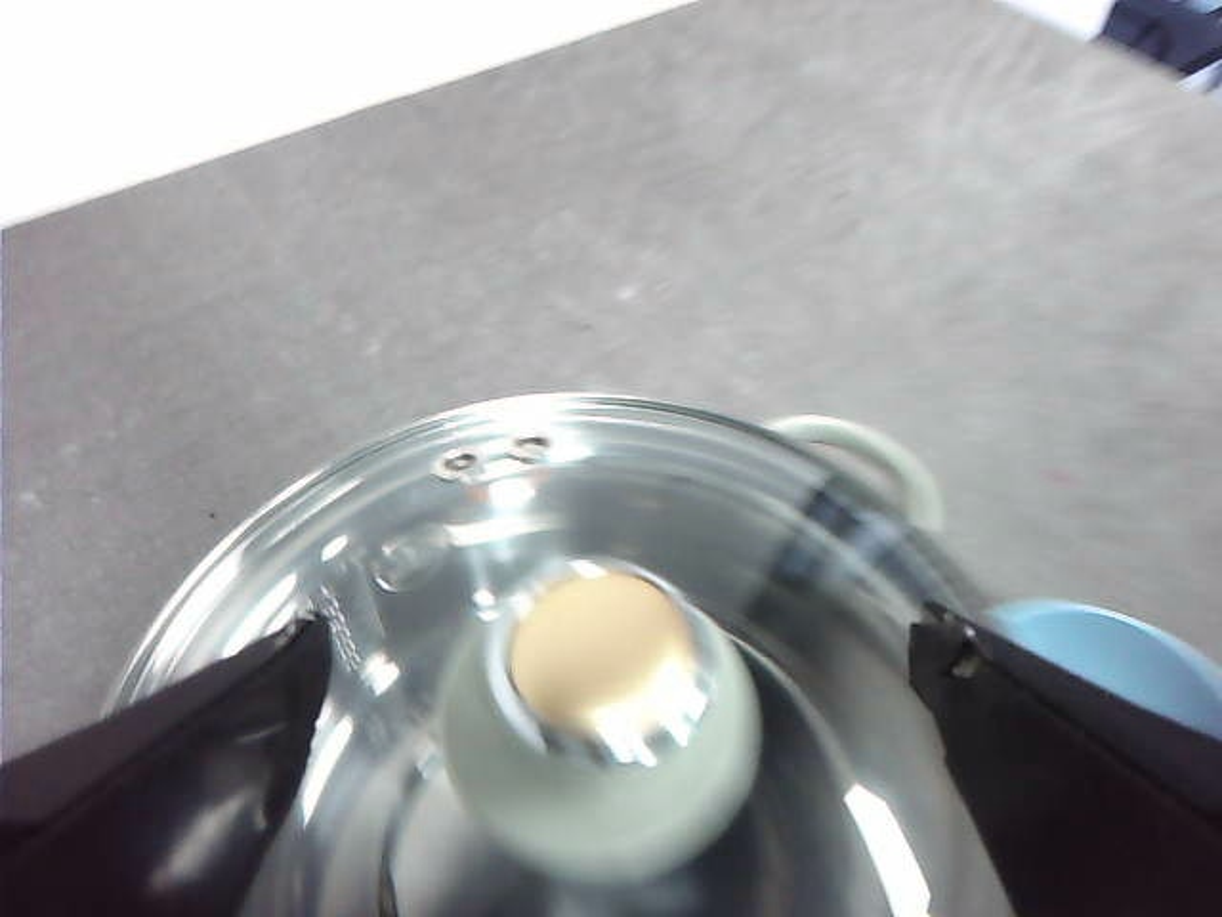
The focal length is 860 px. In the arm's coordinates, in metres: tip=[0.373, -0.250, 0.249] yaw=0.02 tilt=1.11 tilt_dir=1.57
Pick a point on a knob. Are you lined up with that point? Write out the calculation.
Knob: pixel (602, 717)
Spot straight below the gripper: (617, 796)
Error right in the image ~ -0.004 m
Error up in the image ~ 0.007 m
Image right, in the arm's axes = (cos(yaw), sin(yaw)) = (cos(0.02), sin(0.02)) = (1.000, 0.020)
Image up, in the arm's axes = (-sin(yaw), cos(yaw)) = (-0.020, 1.000)
Move = error right * image right + error up * image up = -0.004 * (1.000, 0.020) + 0.007 * (-0.020, 1.000) = (-0.004, 0.007) m
Goal = tip + move = (0.373, -0.250) + (-0.004, 0.007) = (0.369, -0.243) m
Length of the move = sqrt((-0.004)**2 + 0.007**2) = 0.008 m
Lined up (within 0.02 m)? 0.008 < 0.02, so yes
